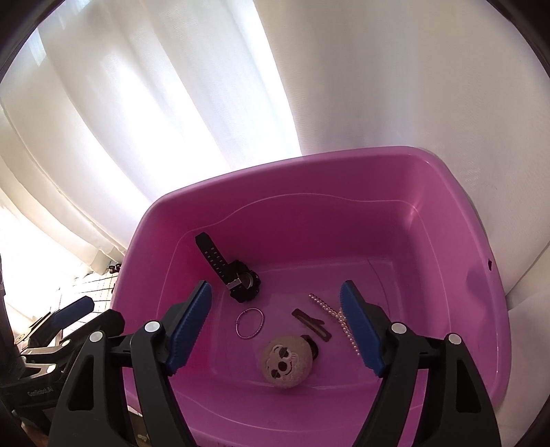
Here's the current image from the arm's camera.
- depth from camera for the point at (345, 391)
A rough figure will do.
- It's roughly 0.21 m from the lens.
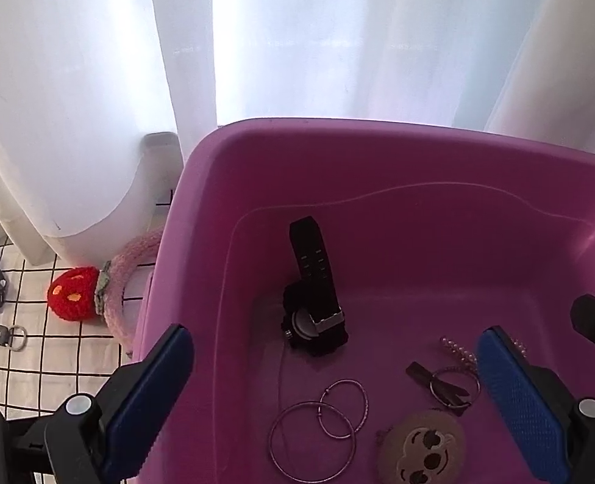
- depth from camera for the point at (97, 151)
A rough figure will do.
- It's roughly 0.28 m from the lens.
